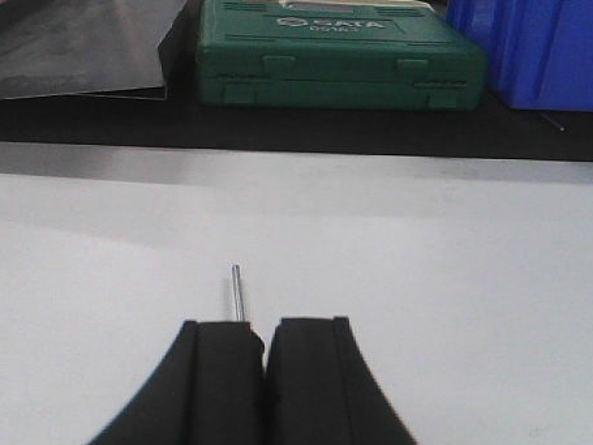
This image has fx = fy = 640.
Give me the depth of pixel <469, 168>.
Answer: From the viewpoint of this photo, pixel <469, 168> is 73.8cm away.
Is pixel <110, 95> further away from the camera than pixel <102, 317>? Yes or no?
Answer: Yes
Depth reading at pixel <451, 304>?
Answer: Pixel <451, 304> lies at roughly 50.2cm from the camera.
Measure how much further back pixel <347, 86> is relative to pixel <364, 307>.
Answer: The offset in depth of pixel <347, 86> relative to pixel <364, 307> is 26.8cm.
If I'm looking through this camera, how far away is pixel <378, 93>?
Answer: The estimated depth of pixel <378, 93> from the camera is 76.5cm.
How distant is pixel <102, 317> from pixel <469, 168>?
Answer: Measured point to point, pixel <469, 168> and pixel <102, 317> are 45.5cm apart.
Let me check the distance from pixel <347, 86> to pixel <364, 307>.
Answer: The segment joining pixel <347, 86> and pixel <364, 307> has a length of 34.9cm.
